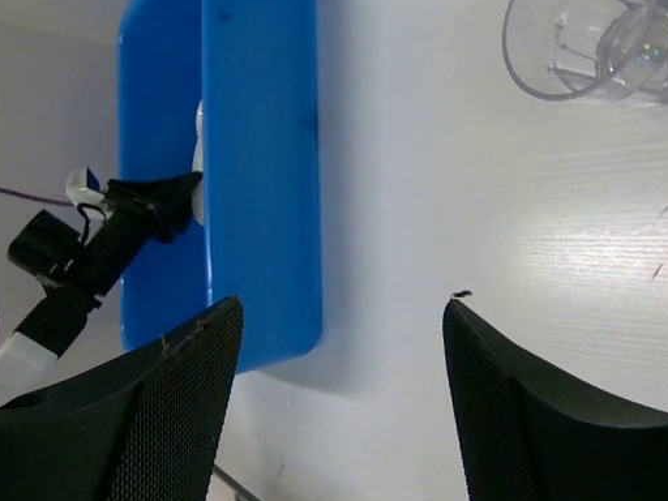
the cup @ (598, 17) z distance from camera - 30.4cm
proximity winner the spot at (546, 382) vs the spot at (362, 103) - the spot at (546, 382)
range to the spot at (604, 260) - 32.3cm
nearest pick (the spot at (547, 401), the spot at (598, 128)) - the spot at (547, 401)
